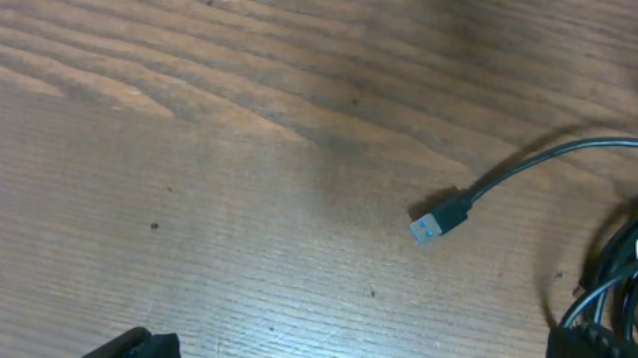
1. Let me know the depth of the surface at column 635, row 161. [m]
0.223
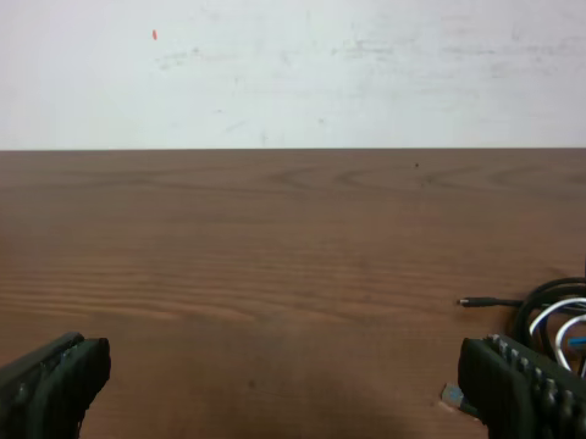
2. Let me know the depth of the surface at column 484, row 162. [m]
0.563
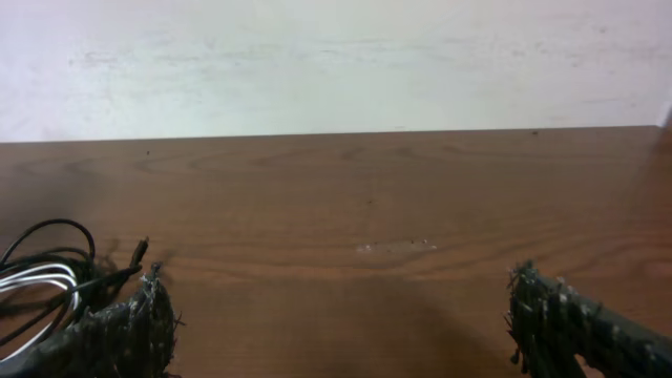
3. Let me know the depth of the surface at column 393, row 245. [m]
0.360
